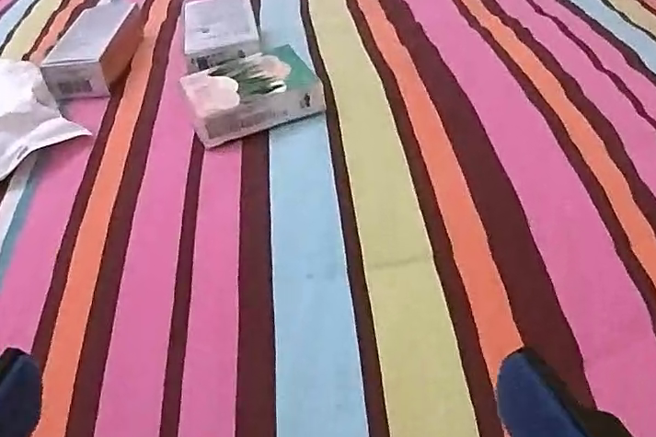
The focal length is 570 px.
### What's the camera's distance to the small carton at 243,96?
[a] 542 millimeters
[b] 297 millimeters
[c] 163 millimeters
b

### Need the small carton at 243,96's length.
[a] 69 millimeters
[b] 41 millimeters
a

